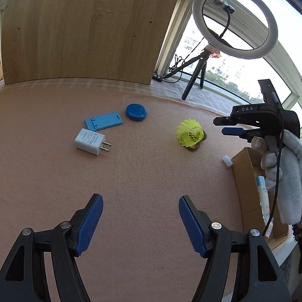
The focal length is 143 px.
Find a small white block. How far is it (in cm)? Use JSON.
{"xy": [227, 160], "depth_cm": 31.1}
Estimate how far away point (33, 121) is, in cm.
24.8
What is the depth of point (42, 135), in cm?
23.7
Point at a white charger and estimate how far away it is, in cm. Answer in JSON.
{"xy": [90, 141], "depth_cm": 23.0}
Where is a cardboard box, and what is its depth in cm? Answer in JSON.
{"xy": [244, 171], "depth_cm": 26.5}
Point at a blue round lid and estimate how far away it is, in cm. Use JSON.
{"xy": [136, 112], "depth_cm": 31.1}
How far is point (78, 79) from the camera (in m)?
0.360
